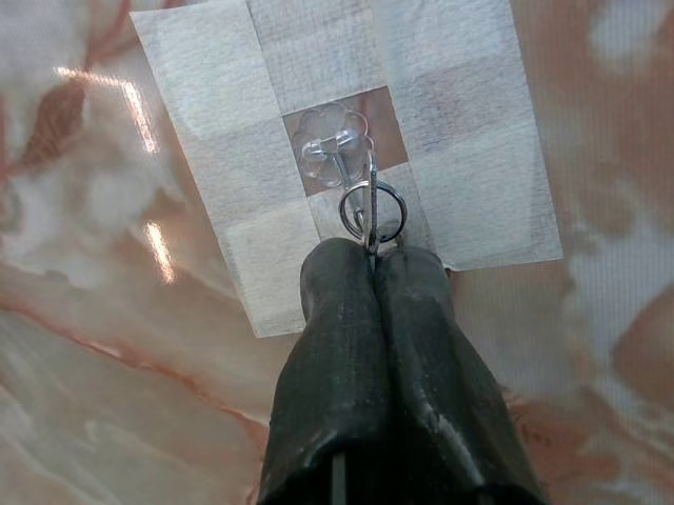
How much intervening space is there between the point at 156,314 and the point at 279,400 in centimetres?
10.3

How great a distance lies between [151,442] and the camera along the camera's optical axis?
178 mm

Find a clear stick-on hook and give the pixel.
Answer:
(335, 147)

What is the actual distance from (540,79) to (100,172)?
129mm

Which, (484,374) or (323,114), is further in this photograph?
(323,114)

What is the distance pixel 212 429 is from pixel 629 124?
6.72 inches

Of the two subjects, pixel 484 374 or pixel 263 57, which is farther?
pixel 263 57

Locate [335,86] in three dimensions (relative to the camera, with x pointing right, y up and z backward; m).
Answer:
(-0.001, 0.044, -0.110)

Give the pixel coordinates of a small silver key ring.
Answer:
[371,210]

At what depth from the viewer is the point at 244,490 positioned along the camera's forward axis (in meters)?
0.178

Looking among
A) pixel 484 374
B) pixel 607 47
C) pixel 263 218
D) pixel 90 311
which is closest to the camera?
pixel 484 374

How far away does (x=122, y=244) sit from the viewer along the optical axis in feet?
0.468

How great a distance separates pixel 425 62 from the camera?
104 mm

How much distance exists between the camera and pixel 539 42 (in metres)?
0.099

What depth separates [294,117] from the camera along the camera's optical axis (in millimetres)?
115

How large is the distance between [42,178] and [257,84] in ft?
0.272

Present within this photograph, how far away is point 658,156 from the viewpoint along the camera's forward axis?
0.340 feet

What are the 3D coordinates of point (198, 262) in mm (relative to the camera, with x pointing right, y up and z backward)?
(-45, -2, -139)

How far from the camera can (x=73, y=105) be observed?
12.8cm
